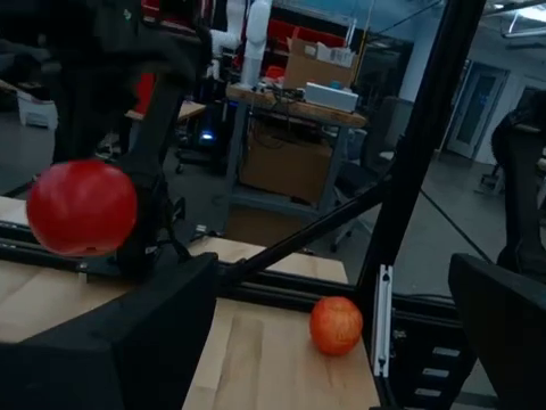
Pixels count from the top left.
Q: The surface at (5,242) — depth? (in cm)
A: 57.8
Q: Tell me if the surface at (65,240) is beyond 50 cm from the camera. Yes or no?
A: No
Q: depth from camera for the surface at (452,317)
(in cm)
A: 61.0
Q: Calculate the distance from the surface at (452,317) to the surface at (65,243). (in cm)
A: 58.7
